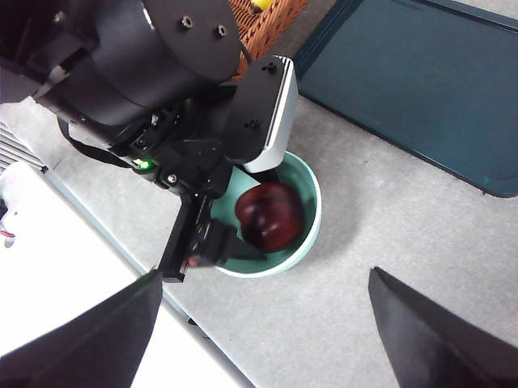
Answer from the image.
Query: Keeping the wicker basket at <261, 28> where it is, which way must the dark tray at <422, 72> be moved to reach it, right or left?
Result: left
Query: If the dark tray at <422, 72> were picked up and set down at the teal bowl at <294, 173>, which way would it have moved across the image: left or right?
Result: left
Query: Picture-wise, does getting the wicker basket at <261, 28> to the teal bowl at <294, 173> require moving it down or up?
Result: down
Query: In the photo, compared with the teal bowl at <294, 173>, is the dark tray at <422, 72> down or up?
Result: up
